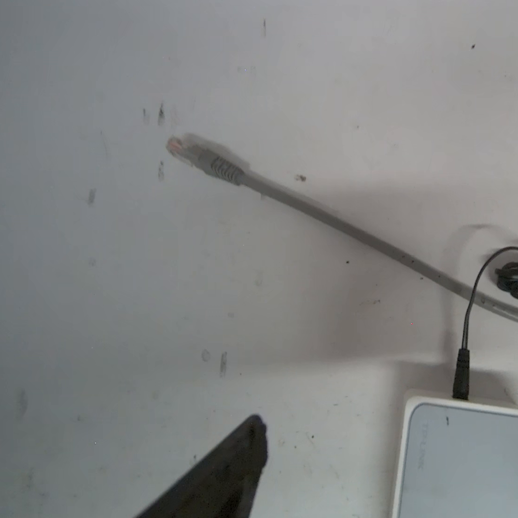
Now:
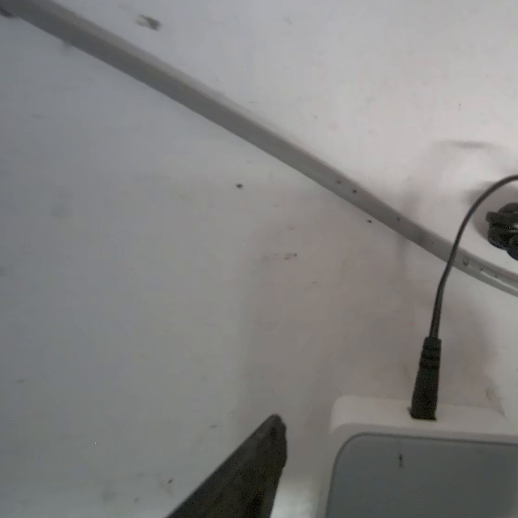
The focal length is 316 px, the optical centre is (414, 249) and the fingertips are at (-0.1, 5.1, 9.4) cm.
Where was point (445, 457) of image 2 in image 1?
[474, 420]
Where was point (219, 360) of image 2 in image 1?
[337, 365]
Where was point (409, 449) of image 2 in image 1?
[452, 414]
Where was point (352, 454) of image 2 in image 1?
[418, 415]
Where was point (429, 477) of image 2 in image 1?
[465, 433]
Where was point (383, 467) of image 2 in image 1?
[437, 424]
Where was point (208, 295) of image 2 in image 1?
[330, 326]
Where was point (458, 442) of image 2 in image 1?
[483, 412]
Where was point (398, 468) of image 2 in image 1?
[446, 425]
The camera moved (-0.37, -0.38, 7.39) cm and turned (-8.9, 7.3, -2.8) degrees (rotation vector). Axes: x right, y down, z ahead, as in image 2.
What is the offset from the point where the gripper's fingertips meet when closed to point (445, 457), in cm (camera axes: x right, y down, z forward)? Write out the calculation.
Match in image 1: (474, 420)
Lens distortion: small
Without the rotation = (474, 420) rotated by (8.9, -7.3, 2.8) degrees = (424, 361)
Parallax in y = 361 − 457 = -96 px
Pixels from centre = 361 − 249 = 112 px
Depth = (focal length × move down − pixels from centre × move ahead) ÷ parallax = (316 × (-0.38) − 112 × 7.39) ÷ (-96) = (-120.08 − 827.68) ÷ (-96) = -947.76 ÷ (-96) = 9.9 cm
Right of the camera ≈ 1.0 cm
Down from the camera ≈ 6.1 cm
From the fingertips = (right, down, depth) − fingertips = (1.0, 6.1, 9.9) − (-0.1, 5.1, 9.4) = (1.1, 1.0, 0.5) cm
Would closing now pinch that exact spot? maybe
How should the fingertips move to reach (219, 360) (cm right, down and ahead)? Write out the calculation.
Match in image 1: (337, 365)
Lens distortion: small
Without the rotation = (337, 365) rotated by (8.9, -7.3, 2.8) degrees = (293, 311)
Parallax in x = 293 − 219 = 74 px
Pixels from centre = 293 − 414 = -121 px
Depth = (focal length × move right − pixels from centre × move ahead) ÷ parallax = (316 × (-0.37) − (-121) × 7.39) ÷ 74 = (-116.92 − (-894.19)) ÷ 74 = 777.27 ÷ 74 = 10.5 cm
Right of the camera ≈ -6.5 cm
Down from the camera ≈ 3.5 cm
From the fingertips = (right, down, depth) − fingertips = (-6.5, 3.5, 10.5) − (-0.1, 5.1, 9.4) = (-6.4, -1.6, 1.1) cm
Would closing now pinch that exact spot? no
